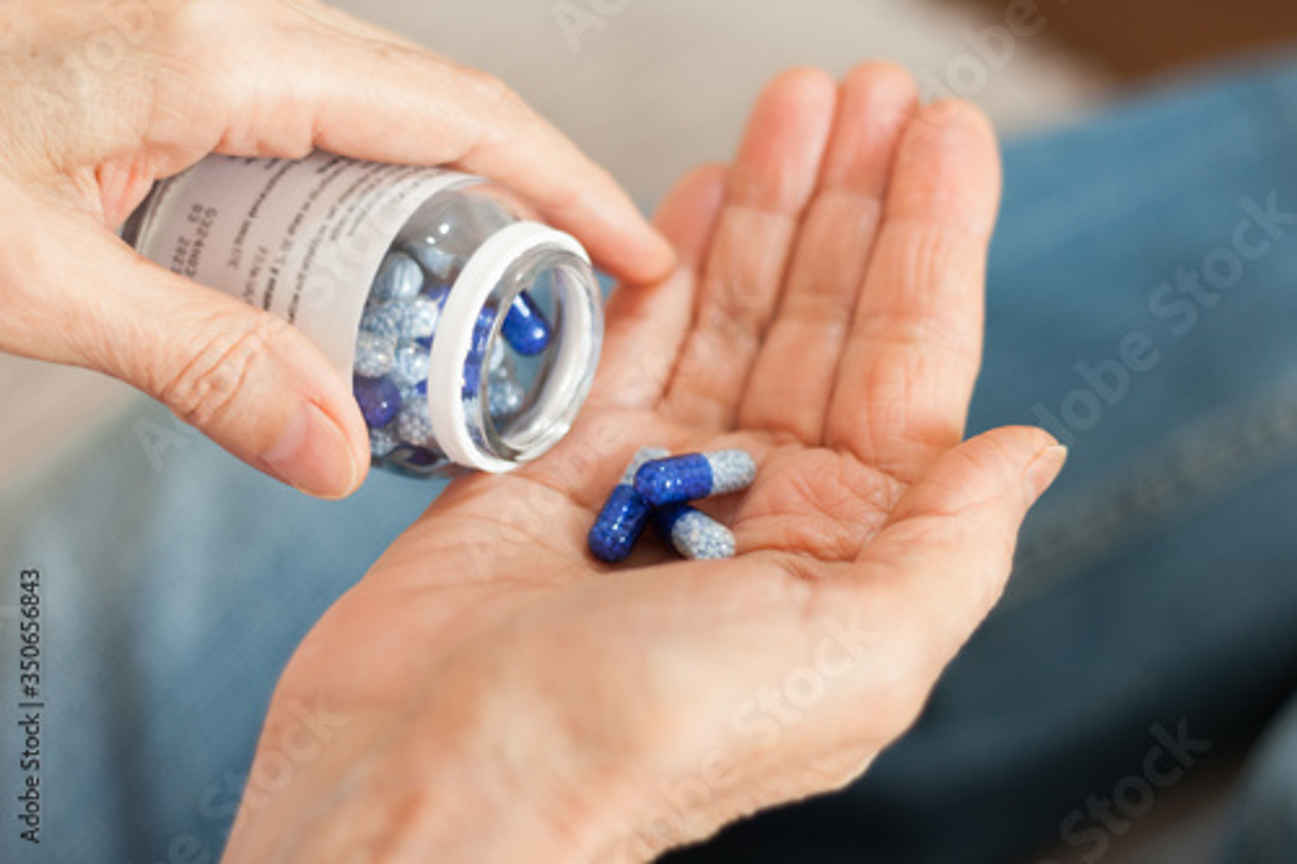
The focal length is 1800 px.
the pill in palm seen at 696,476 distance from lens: 0.27 metres
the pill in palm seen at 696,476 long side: 0.02 metres
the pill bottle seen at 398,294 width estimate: 0.04 metres
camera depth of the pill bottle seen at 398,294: 0.26 metres
